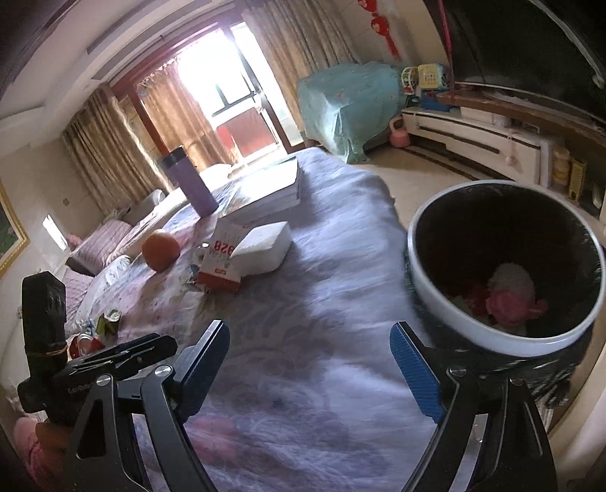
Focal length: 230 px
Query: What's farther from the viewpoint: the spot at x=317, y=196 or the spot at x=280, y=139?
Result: Farther: the spot at x=280, y=139
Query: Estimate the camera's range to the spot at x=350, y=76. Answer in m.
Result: The spot at x=350, y=76 sits about 1.522 m away.
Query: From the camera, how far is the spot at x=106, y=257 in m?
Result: Somewhere near 1.636 m.
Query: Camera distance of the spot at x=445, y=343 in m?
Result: Around 0.129 m.
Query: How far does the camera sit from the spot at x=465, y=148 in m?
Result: 0.999 m.
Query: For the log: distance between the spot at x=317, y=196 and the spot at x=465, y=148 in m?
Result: 1.214 m
